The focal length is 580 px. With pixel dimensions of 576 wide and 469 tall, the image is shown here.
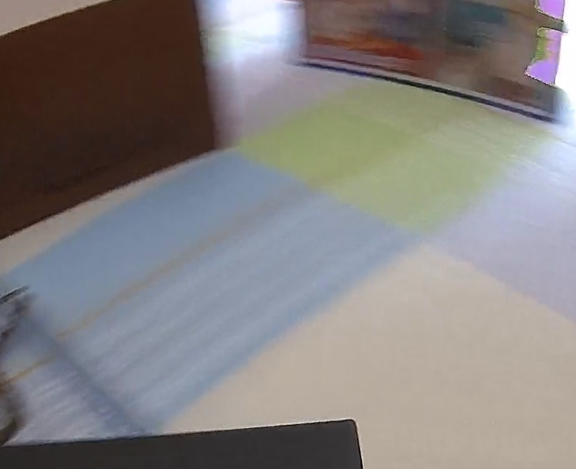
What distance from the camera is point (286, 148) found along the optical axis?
394mm

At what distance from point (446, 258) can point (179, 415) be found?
0.158 metres

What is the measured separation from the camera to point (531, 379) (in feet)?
0.777

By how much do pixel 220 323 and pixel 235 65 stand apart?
0.318 meters

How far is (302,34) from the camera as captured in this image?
1.523 feet

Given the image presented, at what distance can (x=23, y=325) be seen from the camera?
271 mm

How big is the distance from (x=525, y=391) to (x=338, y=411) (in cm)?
8.2

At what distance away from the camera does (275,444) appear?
126 mm

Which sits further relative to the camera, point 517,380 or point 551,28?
point 551,28

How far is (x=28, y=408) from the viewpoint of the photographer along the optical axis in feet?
0.757

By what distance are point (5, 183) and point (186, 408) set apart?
0.170 meters

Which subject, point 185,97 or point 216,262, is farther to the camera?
point 185,97

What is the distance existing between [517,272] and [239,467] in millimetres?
217

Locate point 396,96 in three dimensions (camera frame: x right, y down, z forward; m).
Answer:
(0.086, -0.111, 0.457)

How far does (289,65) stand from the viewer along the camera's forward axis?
514 millimetres

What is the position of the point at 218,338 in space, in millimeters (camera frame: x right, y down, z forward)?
(-31, 46, 260)

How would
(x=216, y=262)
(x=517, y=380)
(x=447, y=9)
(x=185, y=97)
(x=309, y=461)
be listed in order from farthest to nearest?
(x=447, y=9) > (x=185, y=97) > (x=216, y=262) > (x=517, y=380) > (x=309, y=461)

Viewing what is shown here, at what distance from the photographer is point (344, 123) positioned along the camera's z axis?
0.421 metres

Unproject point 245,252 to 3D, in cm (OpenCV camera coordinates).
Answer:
(-2.2, 0.9, 30.7)

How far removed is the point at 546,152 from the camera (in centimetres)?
39.3

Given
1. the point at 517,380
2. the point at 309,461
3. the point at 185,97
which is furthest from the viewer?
the point at 185,97

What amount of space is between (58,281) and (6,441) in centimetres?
10.2

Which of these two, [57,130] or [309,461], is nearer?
[309,461]
